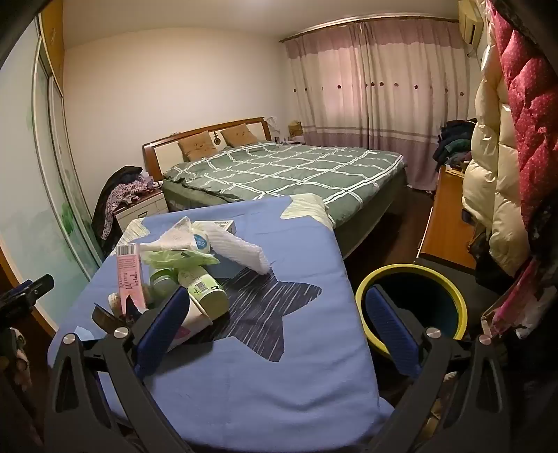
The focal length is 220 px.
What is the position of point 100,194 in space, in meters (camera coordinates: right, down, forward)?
(-1.874, -0.354, 1.701)

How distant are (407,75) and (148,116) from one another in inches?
132.27

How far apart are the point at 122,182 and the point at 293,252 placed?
2177 mm

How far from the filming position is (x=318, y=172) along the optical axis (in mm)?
1526

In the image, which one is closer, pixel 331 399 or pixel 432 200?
pixel 331 399

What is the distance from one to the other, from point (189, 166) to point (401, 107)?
2809mm

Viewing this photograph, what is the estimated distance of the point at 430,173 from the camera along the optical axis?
225.7 cm

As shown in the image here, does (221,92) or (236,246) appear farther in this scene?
(221,92)

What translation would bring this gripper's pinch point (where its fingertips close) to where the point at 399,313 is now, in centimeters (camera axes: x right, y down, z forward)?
(5.3, 0.1, -5.1)

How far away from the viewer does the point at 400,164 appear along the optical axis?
1.73 meters

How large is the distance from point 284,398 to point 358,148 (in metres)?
2.47

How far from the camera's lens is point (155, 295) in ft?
0.97

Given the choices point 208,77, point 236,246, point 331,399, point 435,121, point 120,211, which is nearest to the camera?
point 331,399

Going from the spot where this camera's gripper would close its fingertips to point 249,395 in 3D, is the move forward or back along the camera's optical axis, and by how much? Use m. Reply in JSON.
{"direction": "forward", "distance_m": 0.064}

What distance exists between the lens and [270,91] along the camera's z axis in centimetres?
309.1

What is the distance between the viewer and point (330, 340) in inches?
9.84

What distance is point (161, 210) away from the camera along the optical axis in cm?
206.2

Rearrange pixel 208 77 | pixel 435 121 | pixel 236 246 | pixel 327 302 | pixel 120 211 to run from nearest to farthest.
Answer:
1. pixel 327 302
2. pixel 236 246
3. pixel 120 211
4. pixel 435 121
5. pixel 208 77

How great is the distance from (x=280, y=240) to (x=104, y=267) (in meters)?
0.50

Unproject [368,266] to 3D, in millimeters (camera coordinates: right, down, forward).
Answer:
(722, 299, 1565)

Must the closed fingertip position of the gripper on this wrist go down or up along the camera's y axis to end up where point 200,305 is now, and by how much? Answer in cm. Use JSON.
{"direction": "down", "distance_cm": 6.7}

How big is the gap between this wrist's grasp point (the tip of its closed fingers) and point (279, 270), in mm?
261

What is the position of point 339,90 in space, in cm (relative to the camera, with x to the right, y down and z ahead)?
(96.7, -212.6, 270.7)

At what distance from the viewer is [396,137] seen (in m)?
2.44

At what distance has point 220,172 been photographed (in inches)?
77.36

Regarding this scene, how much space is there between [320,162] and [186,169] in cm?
139.3

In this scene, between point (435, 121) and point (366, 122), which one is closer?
point (435, 121)
